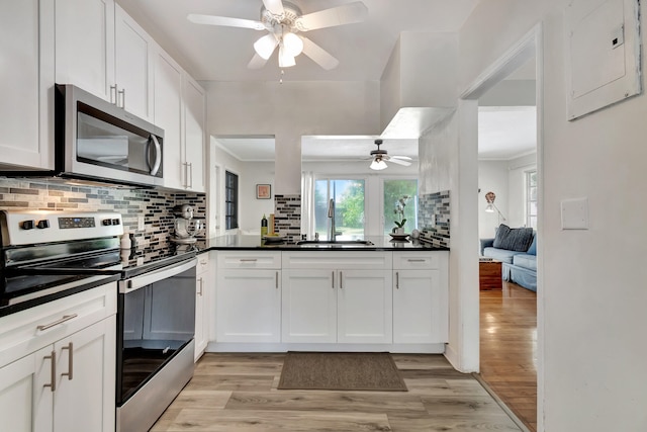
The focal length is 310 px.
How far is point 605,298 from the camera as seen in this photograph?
3.41 ft

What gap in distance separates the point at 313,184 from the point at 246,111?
3893 mm

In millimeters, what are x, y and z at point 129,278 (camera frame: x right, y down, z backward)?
(-924, 299, -1480)

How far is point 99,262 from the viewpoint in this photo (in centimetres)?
170

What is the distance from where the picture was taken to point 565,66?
1205 mm

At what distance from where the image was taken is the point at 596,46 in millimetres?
1046

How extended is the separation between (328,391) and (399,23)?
2517mm

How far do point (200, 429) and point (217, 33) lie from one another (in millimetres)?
2547

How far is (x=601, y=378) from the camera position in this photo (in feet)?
3.46

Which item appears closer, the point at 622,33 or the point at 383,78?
the point at 622,33

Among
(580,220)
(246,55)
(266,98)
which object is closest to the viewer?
(580,220)

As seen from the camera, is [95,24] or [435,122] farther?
[435,122]

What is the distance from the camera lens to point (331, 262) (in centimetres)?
251

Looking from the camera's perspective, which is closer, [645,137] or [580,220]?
[645,137]

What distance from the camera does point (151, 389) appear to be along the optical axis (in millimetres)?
1655

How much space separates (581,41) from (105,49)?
2198 millimetres

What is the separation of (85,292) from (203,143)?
2053 millimetres

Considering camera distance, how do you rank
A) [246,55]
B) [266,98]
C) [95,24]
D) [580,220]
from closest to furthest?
[580,220]
[95,24]
[246,55]
[266,98]

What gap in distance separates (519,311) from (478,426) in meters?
2.50

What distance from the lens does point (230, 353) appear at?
8.43 feet

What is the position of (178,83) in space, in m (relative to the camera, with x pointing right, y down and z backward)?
(-1.16, -1.06, -2.47)

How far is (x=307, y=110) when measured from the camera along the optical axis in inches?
121

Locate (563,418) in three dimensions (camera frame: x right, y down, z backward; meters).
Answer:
(0.95, 0.80, -1.23)
